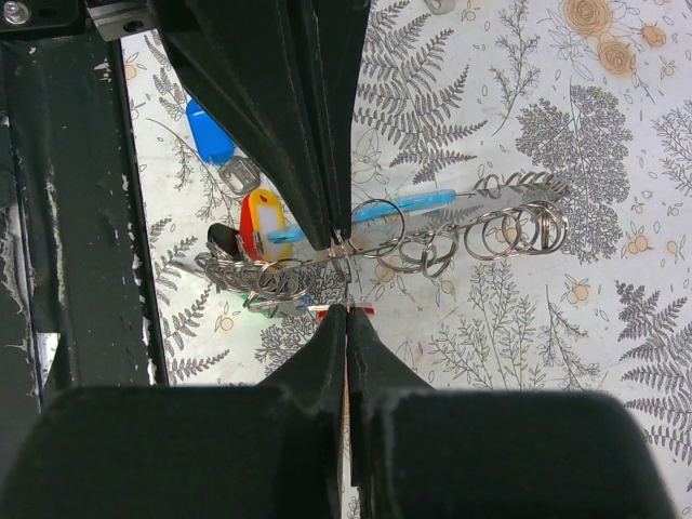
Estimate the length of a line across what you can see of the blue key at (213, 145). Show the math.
Real size ~ 3.6 cm
Edges: (188, 119), (227, 160)
Size in pixels = sqrt((227 - 188)**2 + (160 - 119)**2) = 57 px
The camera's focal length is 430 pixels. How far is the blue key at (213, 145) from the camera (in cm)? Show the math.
Depth = focal length * real size / size in pixels = 430 * 3.6 / 57 = 27.2 cm
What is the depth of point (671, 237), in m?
0.296
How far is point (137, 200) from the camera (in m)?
0.257
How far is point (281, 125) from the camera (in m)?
0.109
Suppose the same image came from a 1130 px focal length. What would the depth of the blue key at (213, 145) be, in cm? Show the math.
Depth = focal length * real size / size in pixels = 1130 * 3.6 / 57 = 71.4 cm
